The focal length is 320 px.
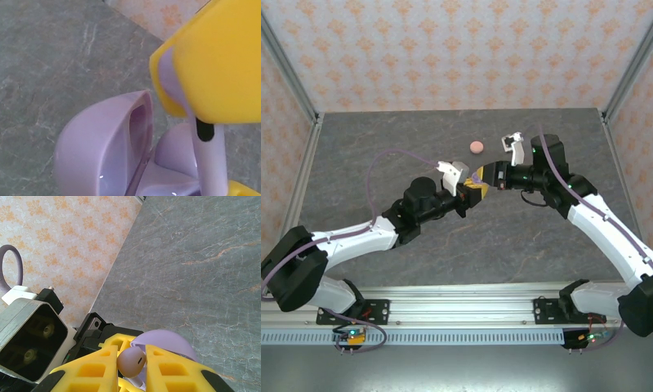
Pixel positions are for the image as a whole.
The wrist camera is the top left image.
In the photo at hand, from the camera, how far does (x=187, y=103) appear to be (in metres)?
0.062

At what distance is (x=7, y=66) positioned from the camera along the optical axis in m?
0.477

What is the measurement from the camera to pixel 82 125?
0.070 m

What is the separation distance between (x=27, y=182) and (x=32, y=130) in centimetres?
7.2

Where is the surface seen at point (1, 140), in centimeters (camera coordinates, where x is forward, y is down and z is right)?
(37.7, 4.7, -14.2)

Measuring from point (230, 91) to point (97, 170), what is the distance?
0.027 meters

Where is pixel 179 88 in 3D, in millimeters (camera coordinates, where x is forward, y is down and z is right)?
(62, -2, 10)

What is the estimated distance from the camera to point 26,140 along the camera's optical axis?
1.266 feet

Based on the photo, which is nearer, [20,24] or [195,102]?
[195,102]

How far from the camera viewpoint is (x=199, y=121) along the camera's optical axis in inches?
2.33

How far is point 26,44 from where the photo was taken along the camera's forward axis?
528 millimetres

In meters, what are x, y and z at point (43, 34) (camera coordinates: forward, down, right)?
(0.564, -0.108, -0.146)

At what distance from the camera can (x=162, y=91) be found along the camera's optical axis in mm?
68

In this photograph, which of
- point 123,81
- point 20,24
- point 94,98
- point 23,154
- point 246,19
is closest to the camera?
point 246,19

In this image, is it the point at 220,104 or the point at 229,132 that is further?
the point at 229,132

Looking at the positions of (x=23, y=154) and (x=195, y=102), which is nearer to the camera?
(x=195, y=102)

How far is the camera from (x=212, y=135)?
0.196 ft

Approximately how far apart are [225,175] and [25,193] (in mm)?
308

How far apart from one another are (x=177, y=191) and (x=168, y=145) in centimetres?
1.3

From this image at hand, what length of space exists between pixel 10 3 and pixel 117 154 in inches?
23.99

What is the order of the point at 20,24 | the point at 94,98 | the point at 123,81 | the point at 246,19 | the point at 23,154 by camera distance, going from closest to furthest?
the point at 246,19 < the point at 23,154 < the point at 94,98 < the point at 123,81 < the point at 20,24

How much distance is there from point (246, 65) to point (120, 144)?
0.122 feet

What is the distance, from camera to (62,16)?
635 millimetres
